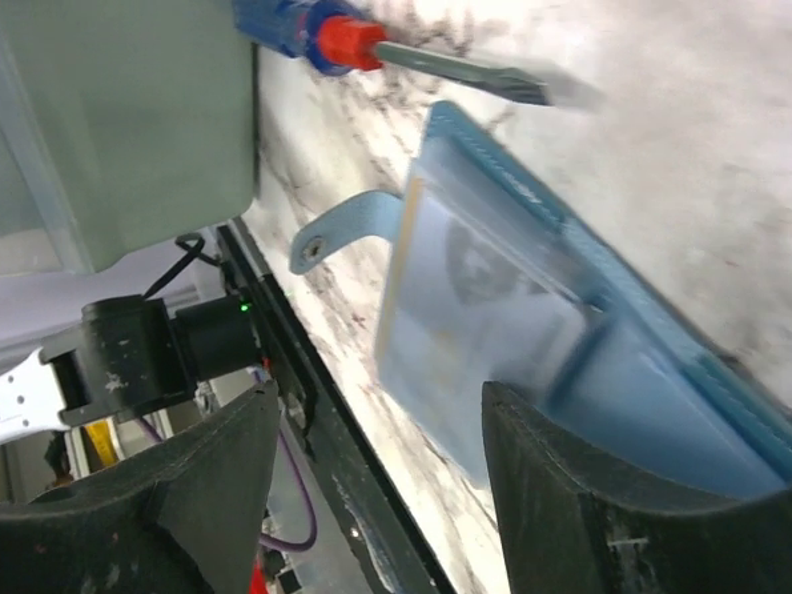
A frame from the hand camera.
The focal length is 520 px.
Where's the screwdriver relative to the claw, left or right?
Left.
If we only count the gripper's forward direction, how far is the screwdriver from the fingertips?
99 mm.
